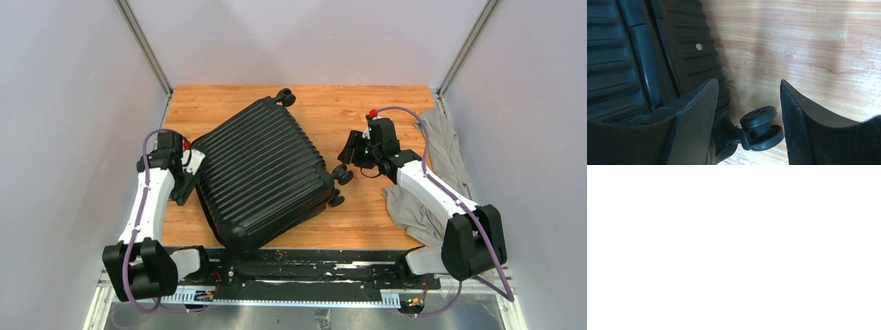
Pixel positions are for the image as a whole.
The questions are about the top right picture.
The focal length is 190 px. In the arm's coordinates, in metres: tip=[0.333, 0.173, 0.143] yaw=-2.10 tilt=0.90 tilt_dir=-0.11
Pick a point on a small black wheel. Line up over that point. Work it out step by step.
Small black wheel: pixel (761, 127)
Where the gripper would land: (791, 66)
Gap right in the image ≈ -0.033 m
Gap up in the image ≈ -0.082 m
Image right, in the arm's axes = (cos(yaw), sin(yaw)) = (cos(-2.10), sin(-2.10)) = (-0.505, -0.863)
Image up, in the arm's axes = (-sin(yaw), cos(yaw)) = (0.863, -0.505)
Move = gap right × image right + gap up × image up = -0.033 × (-0.505, -0.863) + (-0.082) × (0.863, -0.505) = (-0.054, 0.070) m
Goal = tip + move = (0.333, 0.173) + (-0.054, 0.070) = (0.279, 0.243) m
Distance to move = √((-0.054)² + 0.070²) = 0.088 m
Already lined up (within 0.02 m)? 0.088 ≥ 0.02, so no
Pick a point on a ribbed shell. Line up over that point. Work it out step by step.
Ribbed shell: pixel (622, 32)
Where the gripper would land: (791, 66)
Gap right in the image ≈ -0.129 m
Gap up in the image ≈ 0.042 m
Image right, in the arm's axes = (cos(yaw), sin(yaw)) = (cos(-2.10), sin(-2.10)) = (-0.505, -0.863)
Image up, in the arm's axes = (-sin(yaw), cos(yaw)) = (0.863, -0.505)
Move = gap right × image right + gap up × image up = -0.129 × (-0.505, -0.863) + 0.042 × (0.863, -0.505) = (0.101, 0.090) m
Goal = tip + move = (0.333, 0.173) + (0.101, 0.090) = (0.434, 0.263) m
Distance to move = √(0.101² + 0.090²) = 0.135 m
Already lined up (within 0.02 m)? 0.135 ≥ 0.02, so no
